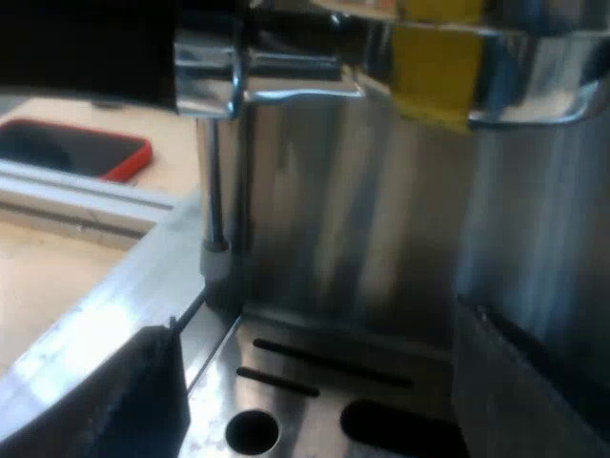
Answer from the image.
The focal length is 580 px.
Please tell me the depth of the red case located at (76, 148) as seen from the camera.
(1) 97.5cm
(2) 66.8cm
(3) 45.8cm
(4) 31.4cm
3
Determine whether point (279, 355) is located at a distance greater than 30cm from the camera.
(1) Yes
(2) No
2
Could you estimate how far point (65, 74) is from the camera?
(1) 12.9cm
(2) 18.3cm
(3) 6.4cm
(4) 9.1cm
1
